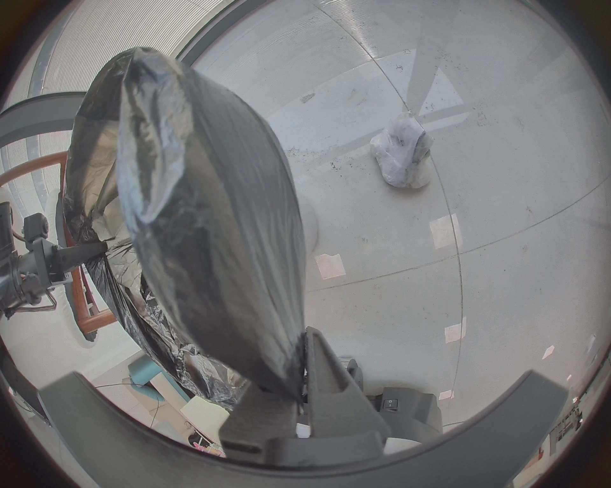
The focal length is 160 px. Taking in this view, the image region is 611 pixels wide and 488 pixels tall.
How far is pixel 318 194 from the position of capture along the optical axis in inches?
12.48

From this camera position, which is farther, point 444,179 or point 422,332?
point 422,332

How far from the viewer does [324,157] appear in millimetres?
293

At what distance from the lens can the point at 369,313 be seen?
333mm

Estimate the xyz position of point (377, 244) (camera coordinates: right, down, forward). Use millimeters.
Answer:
(139, -1, 295)

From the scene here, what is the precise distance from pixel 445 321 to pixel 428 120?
1.299 feet

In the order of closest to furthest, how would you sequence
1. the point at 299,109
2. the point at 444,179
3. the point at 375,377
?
1. the point at 444,179
2. the point at 299,109
3. the point at 375,377

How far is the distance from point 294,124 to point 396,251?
324 mm

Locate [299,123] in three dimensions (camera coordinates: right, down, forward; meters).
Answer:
(-0.009, -0.250, 0.292)

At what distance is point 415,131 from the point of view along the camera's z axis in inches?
5.96

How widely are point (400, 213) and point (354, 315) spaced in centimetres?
23.6

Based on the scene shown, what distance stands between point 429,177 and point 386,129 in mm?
104

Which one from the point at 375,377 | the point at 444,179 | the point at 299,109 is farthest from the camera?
the point at 375,377

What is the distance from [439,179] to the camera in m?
0.22

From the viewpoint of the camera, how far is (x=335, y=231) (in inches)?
12.66

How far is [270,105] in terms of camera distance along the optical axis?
11.90 inches

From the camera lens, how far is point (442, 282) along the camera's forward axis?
10.08 inches

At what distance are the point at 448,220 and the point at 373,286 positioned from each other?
191 mm

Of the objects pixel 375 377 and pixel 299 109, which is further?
pixel 375 377

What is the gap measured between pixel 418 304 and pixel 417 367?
8.04 inches

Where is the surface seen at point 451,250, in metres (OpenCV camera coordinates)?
(0.270, 0.009, 0.239)

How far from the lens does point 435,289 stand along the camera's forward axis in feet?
0.87
